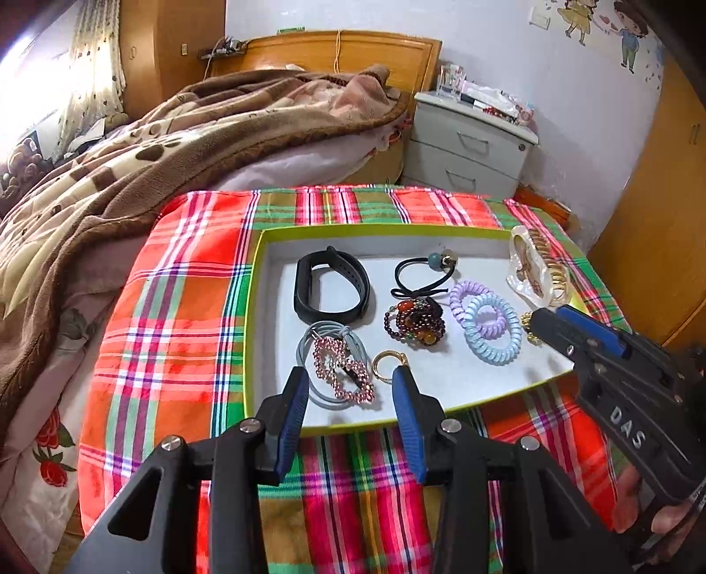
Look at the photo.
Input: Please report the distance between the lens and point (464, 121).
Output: 61.9 cm.
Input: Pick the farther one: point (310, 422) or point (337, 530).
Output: Point (310, 422).
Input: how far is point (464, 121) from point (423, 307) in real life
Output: 76.1 cm.
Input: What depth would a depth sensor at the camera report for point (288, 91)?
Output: 74.8 cm.
